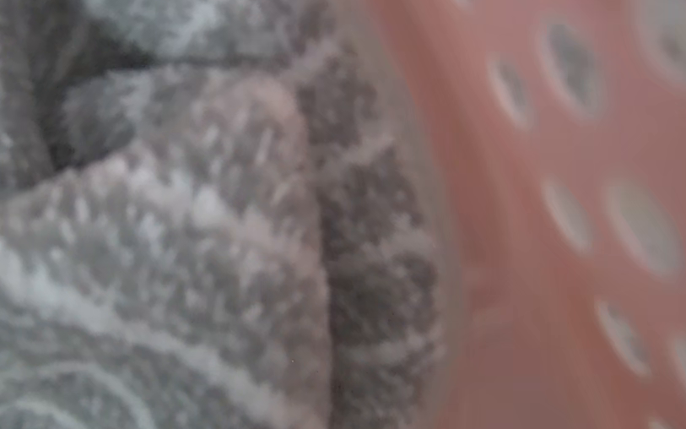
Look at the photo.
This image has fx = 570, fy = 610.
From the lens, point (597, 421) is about 10.0 cm away.
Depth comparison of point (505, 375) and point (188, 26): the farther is point (505, 375).
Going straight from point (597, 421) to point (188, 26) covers 8.2 cm.
